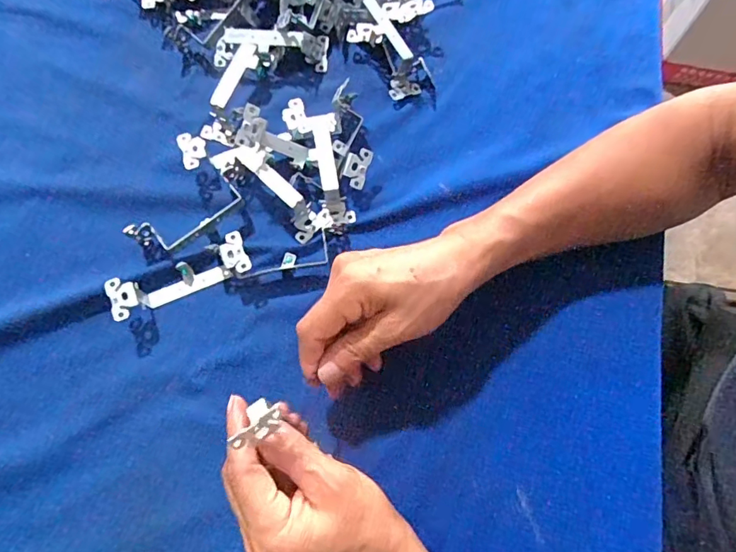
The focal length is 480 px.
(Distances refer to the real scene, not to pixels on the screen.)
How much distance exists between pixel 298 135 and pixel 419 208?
119 mm

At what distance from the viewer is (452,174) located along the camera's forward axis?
416 millimetres

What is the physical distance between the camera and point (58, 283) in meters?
0.39

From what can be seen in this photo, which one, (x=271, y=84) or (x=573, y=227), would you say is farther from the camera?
(x=271, y=84)

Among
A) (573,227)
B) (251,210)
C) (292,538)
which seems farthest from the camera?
(251,210)

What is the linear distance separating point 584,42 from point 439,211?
0.23 m

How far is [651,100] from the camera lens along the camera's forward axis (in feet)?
1.40

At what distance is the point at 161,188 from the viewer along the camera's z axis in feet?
1.36

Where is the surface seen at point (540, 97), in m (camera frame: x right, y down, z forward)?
(0.160, -0.165, 0.440)

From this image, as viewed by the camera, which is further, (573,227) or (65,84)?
(65,84)

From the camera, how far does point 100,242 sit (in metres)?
0.40

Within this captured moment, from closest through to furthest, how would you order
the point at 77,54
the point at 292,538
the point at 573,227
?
the point at 292,538 < the point at 573,227 < the point at 77,54

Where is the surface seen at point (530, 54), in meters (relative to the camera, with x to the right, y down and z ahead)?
(0.156, -0.212, 0.457)

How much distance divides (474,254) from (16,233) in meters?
0.37

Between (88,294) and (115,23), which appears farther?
(115,23)

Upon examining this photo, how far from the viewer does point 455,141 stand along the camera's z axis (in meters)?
0.43

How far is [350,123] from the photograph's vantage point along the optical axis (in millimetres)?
415

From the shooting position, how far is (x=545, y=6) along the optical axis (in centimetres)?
47.4

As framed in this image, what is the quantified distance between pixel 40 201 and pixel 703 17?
119.2cm

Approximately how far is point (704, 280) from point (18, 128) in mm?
1142

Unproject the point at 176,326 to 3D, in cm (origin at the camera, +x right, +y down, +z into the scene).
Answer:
(-15.1, 4.0, 37.9)

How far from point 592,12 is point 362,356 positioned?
412 millimetres

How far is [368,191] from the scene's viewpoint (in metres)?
0.41
